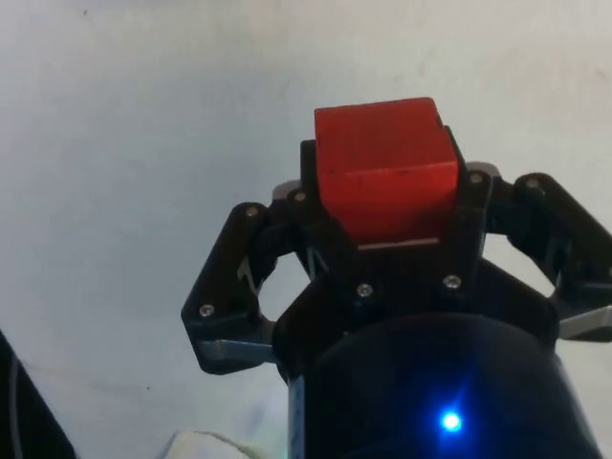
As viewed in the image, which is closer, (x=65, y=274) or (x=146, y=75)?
(x=146, y=75)

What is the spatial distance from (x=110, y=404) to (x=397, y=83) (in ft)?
1.595

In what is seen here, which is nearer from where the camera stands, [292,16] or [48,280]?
[292,16]

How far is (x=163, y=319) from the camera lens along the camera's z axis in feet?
1.896

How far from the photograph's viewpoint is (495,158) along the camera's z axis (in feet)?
1.514

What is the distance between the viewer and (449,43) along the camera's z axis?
1.313 feet

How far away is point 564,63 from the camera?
1.349 ft

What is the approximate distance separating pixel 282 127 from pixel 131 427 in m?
0.446

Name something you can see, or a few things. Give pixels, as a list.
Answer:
- red cube [383,163]

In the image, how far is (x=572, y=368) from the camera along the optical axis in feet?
2.090

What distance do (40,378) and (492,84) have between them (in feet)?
1.777

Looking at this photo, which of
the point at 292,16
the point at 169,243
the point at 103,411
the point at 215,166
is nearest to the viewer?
the point at 292,16

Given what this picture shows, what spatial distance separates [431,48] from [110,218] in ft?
0.958

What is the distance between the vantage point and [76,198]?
1.579 ft

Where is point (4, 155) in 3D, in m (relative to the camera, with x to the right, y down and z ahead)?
(-0.235, -0.065, 0.454)

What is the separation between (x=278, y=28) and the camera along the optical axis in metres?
0.392

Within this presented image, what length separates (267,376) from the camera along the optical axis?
2.091 feet

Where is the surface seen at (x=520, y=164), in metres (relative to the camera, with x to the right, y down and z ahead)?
(0.169, -0.060, 0.466)
